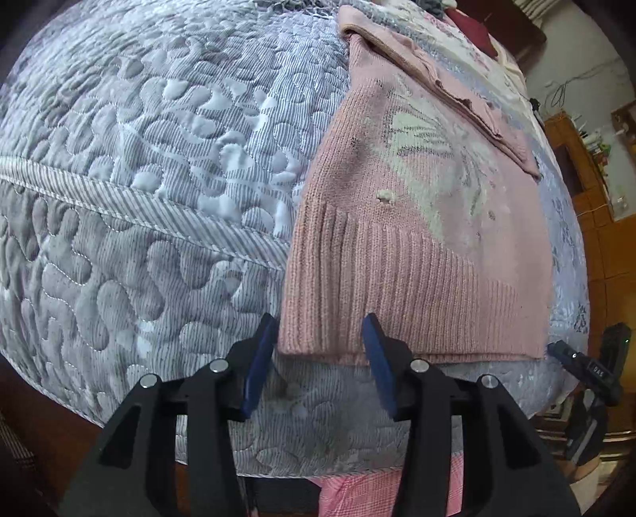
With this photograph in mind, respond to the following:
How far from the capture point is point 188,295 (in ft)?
0.357

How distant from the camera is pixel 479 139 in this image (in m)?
0.292

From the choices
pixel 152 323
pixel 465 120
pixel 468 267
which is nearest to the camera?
pixel 152 323

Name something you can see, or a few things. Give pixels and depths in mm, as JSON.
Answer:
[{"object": "pink sweater", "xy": [417, 223], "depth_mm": 154}, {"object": "bed", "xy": [139, 179], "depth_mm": 99}]

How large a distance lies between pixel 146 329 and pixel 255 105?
0.499 ft

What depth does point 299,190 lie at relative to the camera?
144mm

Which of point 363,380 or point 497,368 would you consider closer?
point 363,380

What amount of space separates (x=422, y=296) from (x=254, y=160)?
0.134 m

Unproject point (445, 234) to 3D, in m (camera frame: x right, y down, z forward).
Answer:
(0.094, -0.020, 0.166)

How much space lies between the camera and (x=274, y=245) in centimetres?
13.2

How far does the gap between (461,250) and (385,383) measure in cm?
14.6

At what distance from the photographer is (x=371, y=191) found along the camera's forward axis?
0.148m

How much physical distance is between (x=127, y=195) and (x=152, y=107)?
0.059 metres

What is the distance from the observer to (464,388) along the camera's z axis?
6.4 cm

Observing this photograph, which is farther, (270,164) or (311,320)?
(270,164)

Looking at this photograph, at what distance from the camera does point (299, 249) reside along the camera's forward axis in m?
0.118

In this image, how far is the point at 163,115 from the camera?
0.104 meters

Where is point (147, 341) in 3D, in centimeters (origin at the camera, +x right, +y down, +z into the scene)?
(-8.6, 4.0, 9.5)
